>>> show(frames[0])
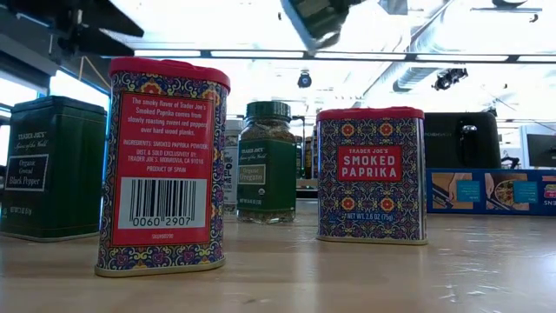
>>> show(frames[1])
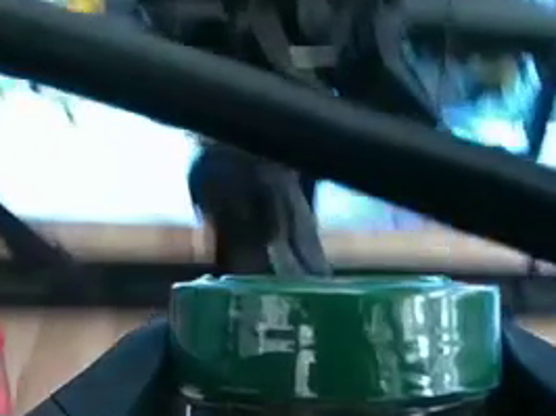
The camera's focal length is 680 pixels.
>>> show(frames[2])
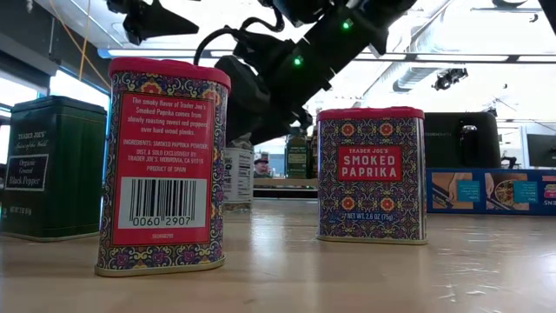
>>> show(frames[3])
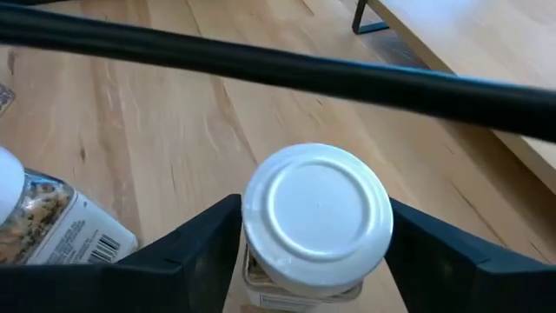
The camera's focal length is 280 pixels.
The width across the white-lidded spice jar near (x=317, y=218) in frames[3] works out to 44 millimeters.
